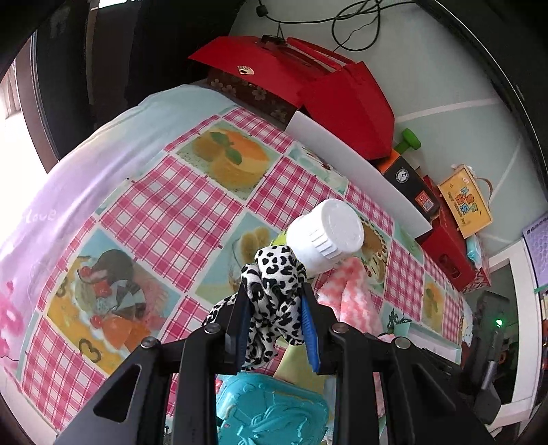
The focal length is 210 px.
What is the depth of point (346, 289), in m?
0.240
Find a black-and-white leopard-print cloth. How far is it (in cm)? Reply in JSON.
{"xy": [273, 280], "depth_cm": 10.4}
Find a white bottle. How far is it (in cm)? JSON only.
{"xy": [326, 235], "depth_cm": 15.3}
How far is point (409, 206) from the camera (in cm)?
39.2
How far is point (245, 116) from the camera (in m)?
0.325
